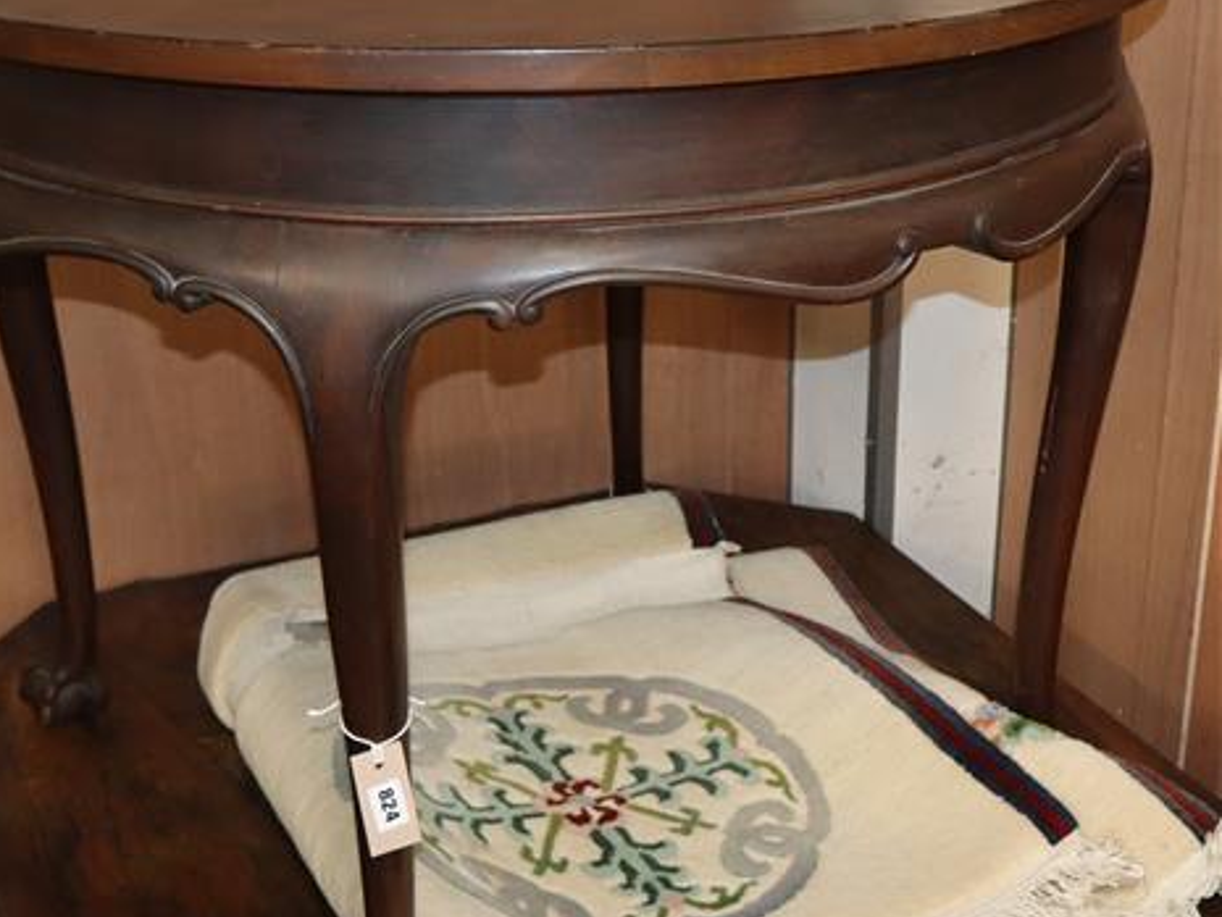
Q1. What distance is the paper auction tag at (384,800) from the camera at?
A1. 65.4 in

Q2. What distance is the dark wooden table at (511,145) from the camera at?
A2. 60.3 in

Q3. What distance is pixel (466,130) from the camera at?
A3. 60.2 in

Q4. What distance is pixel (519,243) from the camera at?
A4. 60.8 in

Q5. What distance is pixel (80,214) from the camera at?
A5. 63.6 in

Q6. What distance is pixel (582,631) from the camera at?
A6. 85.4 in

